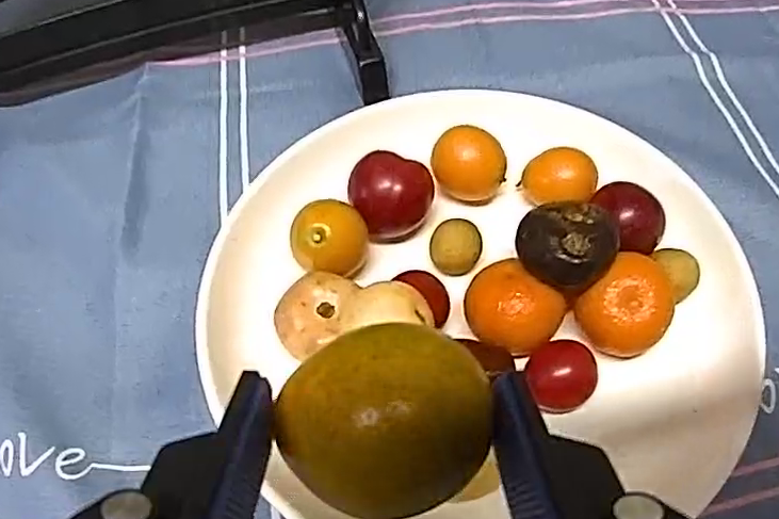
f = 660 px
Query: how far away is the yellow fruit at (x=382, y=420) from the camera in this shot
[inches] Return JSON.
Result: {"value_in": 4.2}
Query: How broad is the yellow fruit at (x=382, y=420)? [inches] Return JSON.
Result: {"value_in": 1.5}
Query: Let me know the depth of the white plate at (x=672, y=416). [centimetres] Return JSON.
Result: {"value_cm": 26.2}
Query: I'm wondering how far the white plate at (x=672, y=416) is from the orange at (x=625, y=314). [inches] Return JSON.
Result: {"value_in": 2.1}
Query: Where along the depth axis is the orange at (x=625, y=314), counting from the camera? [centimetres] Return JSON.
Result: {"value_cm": 26.2}
